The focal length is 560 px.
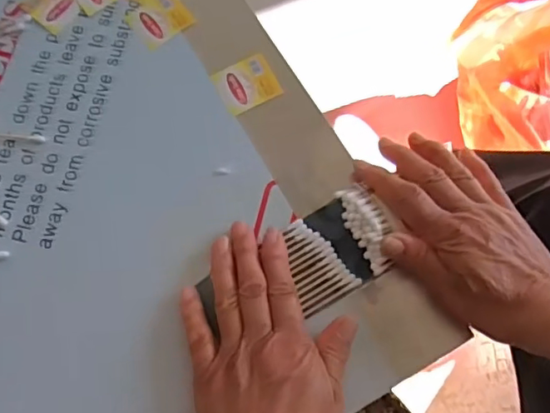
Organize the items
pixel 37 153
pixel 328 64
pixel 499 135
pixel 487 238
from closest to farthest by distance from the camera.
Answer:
pixel 487 238 < pixel 37 153 < pixel 499 135 < pixel 328 64

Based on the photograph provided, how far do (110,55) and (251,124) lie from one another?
12.6cm

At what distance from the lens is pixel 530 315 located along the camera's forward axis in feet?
1.028

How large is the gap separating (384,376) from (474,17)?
1.909ft

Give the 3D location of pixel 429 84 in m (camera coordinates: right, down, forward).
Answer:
(0.254, -0.200, 0.910)

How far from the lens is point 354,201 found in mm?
372

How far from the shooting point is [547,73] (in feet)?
2.698

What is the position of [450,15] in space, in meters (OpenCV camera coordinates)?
(0.296, -0.322, 0.937)

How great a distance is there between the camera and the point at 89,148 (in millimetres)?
415

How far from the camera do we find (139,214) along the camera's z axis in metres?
0.413

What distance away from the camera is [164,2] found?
1.453 ft

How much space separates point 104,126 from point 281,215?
0.152 meters

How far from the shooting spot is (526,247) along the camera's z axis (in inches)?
13.44

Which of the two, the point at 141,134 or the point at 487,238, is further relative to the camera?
the point at 141,134

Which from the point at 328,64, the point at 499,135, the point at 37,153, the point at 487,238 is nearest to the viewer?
the point at 487,238

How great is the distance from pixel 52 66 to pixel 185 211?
0.156m

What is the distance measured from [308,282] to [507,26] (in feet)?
1.989

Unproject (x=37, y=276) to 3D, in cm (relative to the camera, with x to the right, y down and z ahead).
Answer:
(-16.8, 4.9, 39.3)

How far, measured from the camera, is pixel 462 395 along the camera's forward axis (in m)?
0.770

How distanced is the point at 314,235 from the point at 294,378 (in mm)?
100

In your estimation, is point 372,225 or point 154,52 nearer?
point 372,225

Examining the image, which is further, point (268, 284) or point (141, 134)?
point (141, 134)

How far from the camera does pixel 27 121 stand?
420 millimetres
